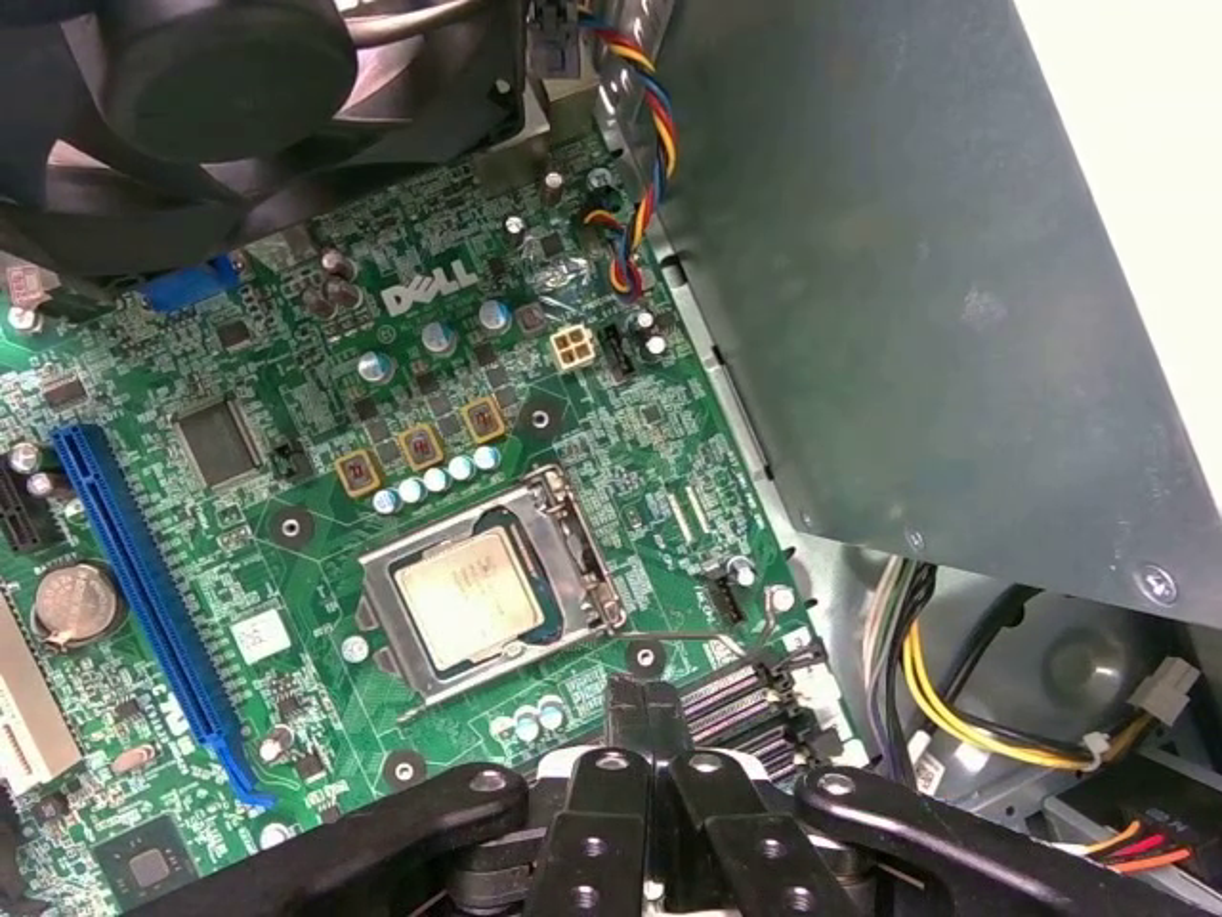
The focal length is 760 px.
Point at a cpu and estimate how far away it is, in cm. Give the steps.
Position in the image: (468, 598)
Edge pixels: (414, 624), (525, 573)
Size in the image = √((525 - 414)² + (624 - 573)²) = 122 px
True size ≈ 3.3 cm
Depth = focal length · true size / size in the image = 760 · 3.3 / 122 = 20.6 cm
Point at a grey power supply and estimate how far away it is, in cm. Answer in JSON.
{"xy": [898, 251], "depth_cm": 12.1}
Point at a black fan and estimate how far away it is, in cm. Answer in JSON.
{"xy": [251, 98], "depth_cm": 11.4}
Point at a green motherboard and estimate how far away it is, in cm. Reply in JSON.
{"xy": [289, 383], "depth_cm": 20.7}
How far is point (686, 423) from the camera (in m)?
0.221
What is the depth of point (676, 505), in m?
0.220
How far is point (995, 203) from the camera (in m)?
0.096
